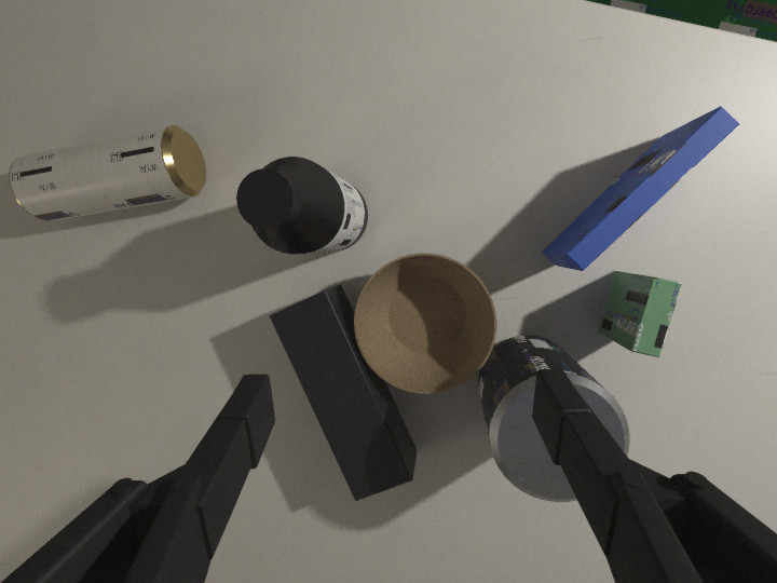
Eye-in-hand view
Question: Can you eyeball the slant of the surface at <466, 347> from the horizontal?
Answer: 59°.

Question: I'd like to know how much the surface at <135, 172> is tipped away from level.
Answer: 17°.

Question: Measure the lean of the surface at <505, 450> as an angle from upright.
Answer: 89°.

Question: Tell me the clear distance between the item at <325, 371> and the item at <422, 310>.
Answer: 0.4 cm.

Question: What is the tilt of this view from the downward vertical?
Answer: 10°.

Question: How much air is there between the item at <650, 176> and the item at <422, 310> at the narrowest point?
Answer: 4.9 cm.

